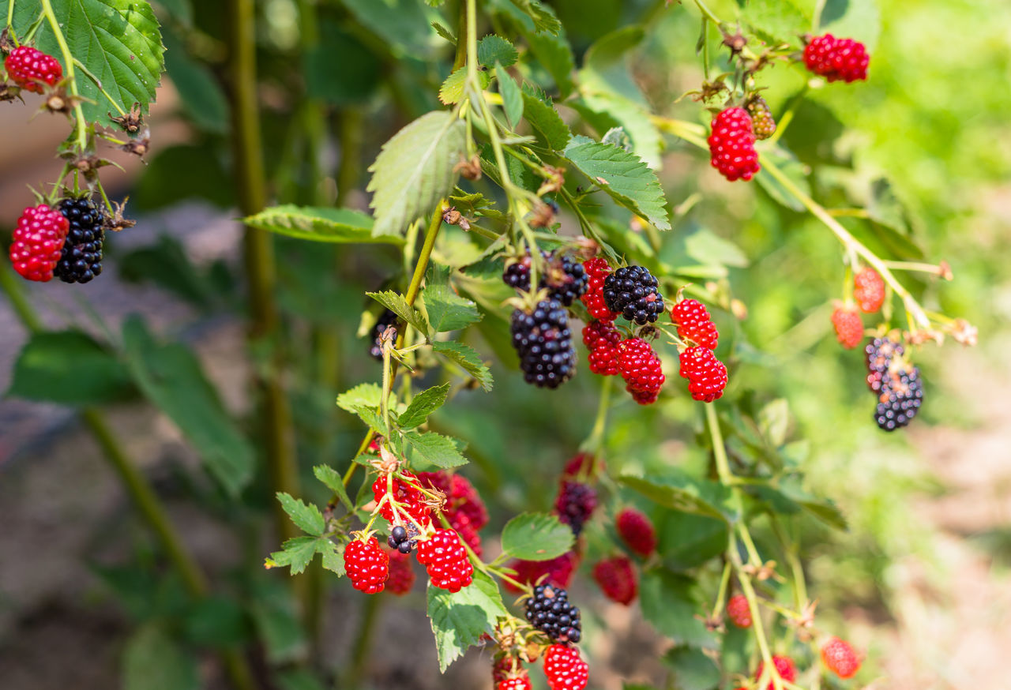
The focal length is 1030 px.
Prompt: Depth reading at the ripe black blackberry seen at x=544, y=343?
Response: about 285 mm

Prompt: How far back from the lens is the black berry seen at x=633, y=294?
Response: about 298 mm

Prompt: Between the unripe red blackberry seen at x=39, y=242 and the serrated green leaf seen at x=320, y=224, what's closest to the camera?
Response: the unripe red blackberry

